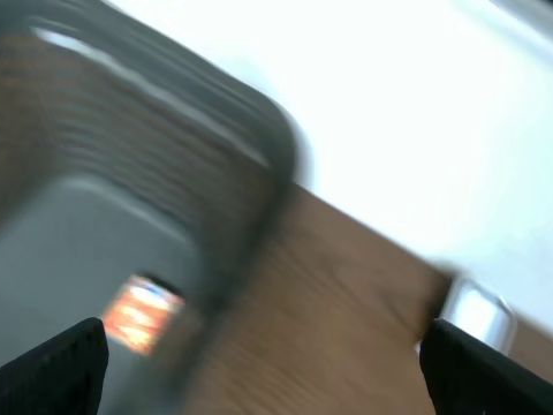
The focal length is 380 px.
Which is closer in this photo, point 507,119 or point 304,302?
point 507,119

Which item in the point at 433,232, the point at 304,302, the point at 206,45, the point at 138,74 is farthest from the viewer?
the point at 433,232

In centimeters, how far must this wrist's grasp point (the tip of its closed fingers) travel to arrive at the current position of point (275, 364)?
43.5

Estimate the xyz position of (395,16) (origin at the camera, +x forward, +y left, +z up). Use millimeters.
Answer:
(381, -120, 193)

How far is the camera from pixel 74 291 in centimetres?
42.7

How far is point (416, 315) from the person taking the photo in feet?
1.966

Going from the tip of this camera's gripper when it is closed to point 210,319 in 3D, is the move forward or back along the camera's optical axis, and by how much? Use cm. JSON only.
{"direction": "forward", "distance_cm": 14.1}

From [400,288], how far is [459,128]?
0.918ft

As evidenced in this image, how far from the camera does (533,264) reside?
21.99 inches

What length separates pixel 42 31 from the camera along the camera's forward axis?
32.4cm

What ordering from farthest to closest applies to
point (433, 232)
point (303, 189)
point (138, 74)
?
point (303, 189) > point (433, 232) > point (138, 74)

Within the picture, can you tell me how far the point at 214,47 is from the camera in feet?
1.606

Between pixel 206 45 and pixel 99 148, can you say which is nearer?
pixel 99 148

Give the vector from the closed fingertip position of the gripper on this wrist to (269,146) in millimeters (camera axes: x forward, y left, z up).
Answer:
(224, 2, 85)

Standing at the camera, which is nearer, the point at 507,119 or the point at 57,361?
the point at 57,361

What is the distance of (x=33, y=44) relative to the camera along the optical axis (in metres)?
0.330

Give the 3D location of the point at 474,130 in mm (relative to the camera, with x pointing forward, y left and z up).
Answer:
(440, -229, 89)

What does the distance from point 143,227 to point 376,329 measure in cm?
36.9

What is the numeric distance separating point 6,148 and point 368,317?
1.688ft

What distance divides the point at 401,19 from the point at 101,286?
0.444 meters

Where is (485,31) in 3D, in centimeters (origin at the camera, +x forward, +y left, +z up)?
(36.4, -20.0, 16.9)

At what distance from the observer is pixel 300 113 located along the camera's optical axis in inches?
20.42

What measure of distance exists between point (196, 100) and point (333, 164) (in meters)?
0.285

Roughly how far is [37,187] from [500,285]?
703 mm

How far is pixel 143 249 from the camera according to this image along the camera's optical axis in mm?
475

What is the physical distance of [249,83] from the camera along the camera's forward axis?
51.2cm

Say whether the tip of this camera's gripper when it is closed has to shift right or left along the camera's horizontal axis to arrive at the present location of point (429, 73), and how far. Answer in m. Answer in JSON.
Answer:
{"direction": "right", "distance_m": 0.170}
